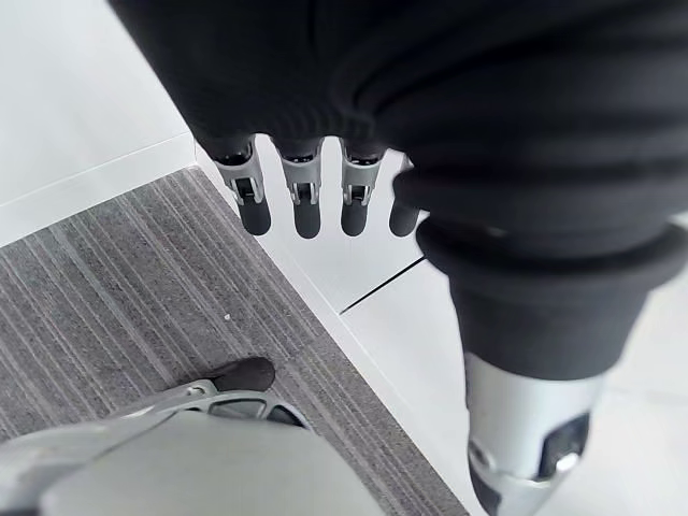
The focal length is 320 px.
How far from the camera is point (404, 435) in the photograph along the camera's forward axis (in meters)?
0.63

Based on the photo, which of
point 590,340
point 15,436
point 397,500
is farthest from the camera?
point 397,500

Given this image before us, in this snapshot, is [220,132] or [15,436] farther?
[15,436]

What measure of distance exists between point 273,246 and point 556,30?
0.58 meters

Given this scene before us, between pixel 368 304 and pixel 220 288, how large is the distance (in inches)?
12.76

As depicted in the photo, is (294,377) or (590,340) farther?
(294,377)

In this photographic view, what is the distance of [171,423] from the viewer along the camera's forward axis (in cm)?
15.5

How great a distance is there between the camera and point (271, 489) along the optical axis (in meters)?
0.13

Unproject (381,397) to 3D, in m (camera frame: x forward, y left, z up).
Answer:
(0.621, -0.054, -0.254)

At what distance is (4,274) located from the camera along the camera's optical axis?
512mm

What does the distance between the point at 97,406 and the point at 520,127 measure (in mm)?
668

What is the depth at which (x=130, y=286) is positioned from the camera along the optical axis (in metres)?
0.56

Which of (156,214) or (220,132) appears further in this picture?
(156,214)

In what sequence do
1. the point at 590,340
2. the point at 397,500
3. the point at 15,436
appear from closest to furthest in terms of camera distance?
the point at 590,340 < the point at 15,436 < the point at 397,500

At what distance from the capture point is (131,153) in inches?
19.93

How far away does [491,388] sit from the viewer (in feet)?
0.24

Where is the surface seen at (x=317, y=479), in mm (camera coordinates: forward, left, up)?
(158, 17, -105)

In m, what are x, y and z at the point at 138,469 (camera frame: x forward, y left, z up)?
(0.117, 0.078, -0.075)

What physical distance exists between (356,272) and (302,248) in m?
0.12

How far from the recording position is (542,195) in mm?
52

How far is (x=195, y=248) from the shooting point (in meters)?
0.61

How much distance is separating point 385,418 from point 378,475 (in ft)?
0.32

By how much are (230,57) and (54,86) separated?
42.9 cm
